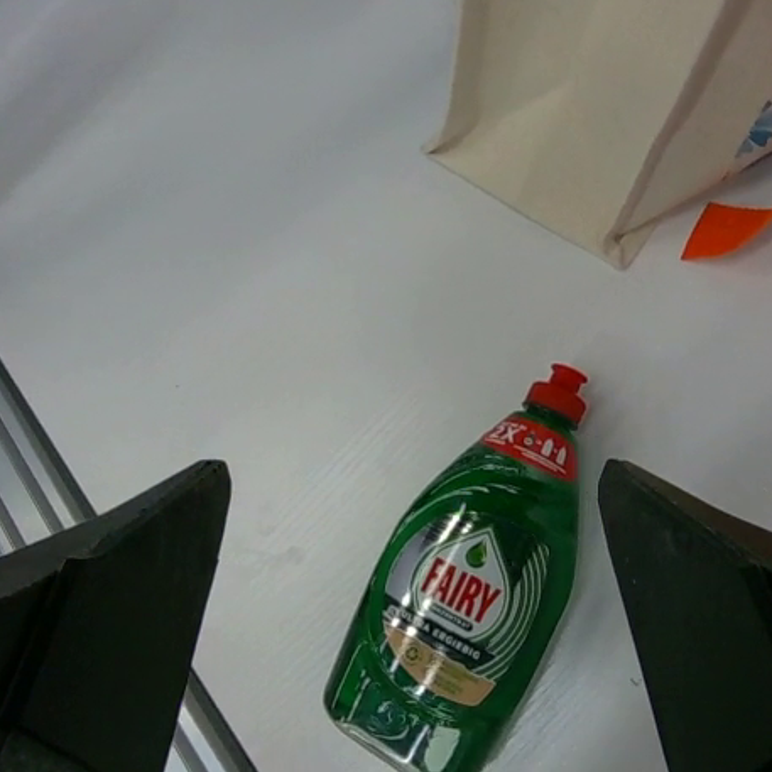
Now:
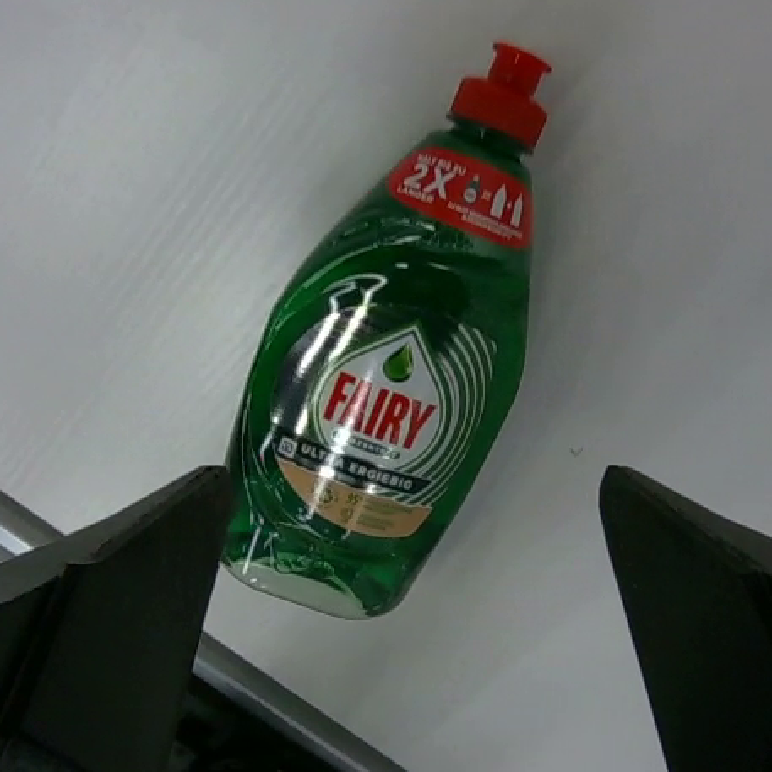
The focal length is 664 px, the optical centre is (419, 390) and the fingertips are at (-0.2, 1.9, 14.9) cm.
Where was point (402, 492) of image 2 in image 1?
[471, 661]
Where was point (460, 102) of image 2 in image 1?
[531, 394]
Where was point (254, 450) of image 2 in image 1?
[369, 616]
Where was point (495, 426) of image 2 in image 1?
[552, 620]
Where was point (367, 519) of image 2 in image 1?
[441, 680]
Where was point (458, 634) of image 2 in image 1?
out of view
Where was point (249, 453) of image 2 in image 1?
[365, 619]
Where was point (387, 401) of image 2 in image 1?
[466, 581]
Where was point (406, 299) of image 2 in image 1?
[485, 509]
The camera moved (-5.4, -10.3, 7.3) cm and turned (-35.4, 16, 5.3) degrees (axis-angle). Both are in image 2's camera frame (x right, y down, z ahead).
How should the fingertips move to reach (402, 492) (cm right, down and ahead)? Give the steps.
Match in image 1: (471, 661)
Lens distortion: small
Corrected for the turn = (471, 661) rotated by (35.4, -16, -5.3) degrees = (285, 236)
Disparity in y = 236 - 492 = -256 px
Pixels from centre = 236 - 390 = -154 px
Depth = (focal length * move down - pixels from centre * move ahead) / disparity = (664 * (-10.3) - (-154) * 7.3) / (-256) = (-6839.2 - (-1124.2)) / (-256) = -5715 / (-256) = 22.3 cm
Right of the camera = (x - centre x) * depth / focal length = (402 - 419) * 22.3 / 664 = -0.6 cm
Down from the camera = (y - centre y) * depth / focal length = (492 - 390) * 22.3 / 664 = 3.4 cm
Offset = (right, down, depth) - fingertips = (-0.6, 3.4, 22.3) - (-0.2, 1.9, 14.9) = (-0.4, 1.5, 7.4) cm
Would the fingertips close on that exact spot? no
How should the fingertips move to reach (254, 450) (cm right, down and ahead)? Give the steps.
Match in image 1: (369, 616)
Lens distortion: small
Corrected for the turn = (369, 616) rotated by (35.4, -16, -5.3) degrees = (172, 204)
Disparity in y = 204 - 450 = -246 px
Pixels from centre = 204 - 390 = -186 px
Depth = (focal length * move down - pixels from centre * move ahead) / disparity = (664 * (-10.3) - (-186) * 7.3) / (-246) = (-6839.2 - (-1357.8)) / (-246) = -5481.4 / (-246) = 22.3 cm
Right of the camera = (x - centre x) * depth / focal length = (254 - 419) * 22.3 / 664 = -5.5 cm
Down from the camera = (y - centre y) * depth / focal length = (450 - 390) * 22.3 / 664 = 2.0 cm
Offset = (right, down, depth) - fingertips = (-5.5, 2.0, 22.3) - (-0.2, 1.9, 14.9) = (-5.3, 0.1, 7.4) cm
Would the fingertips close on that exact spot? no
